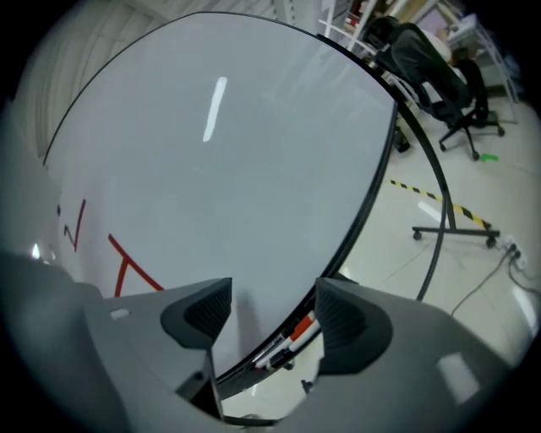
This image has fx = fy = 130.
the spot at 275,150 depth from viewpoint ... 0.132 m
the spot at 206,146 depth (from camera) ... 0.121 m
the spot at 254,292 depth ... 0.127 m
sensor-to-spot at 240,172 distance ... 0.126 m
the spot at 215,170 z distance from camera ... 0.123 m
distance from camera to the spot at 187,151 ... 0.117 m
